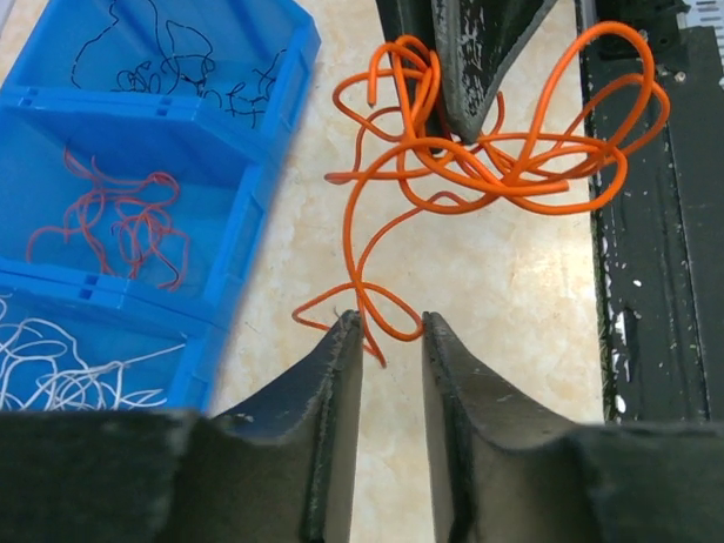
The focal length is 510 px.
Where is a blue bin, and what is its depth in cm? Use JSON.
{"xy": [153, 42], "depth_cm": 54.2}
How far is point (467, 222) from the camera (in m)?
0.443
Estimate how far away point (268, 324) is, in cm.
44.2
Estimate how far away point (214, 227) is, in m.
0.482
